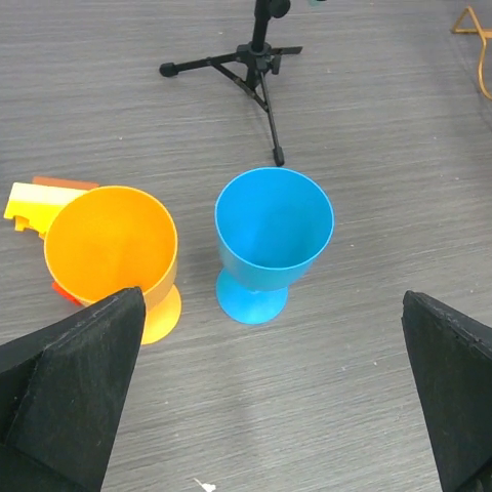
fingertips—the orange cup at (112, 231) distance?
237 millimetres.
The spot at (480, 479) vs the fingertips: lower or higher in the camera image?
Lower.
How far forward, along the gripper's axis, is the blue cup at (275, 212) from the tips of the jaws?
181 millimetres.
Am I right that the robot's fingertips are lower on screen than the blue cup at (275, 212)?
Yes.
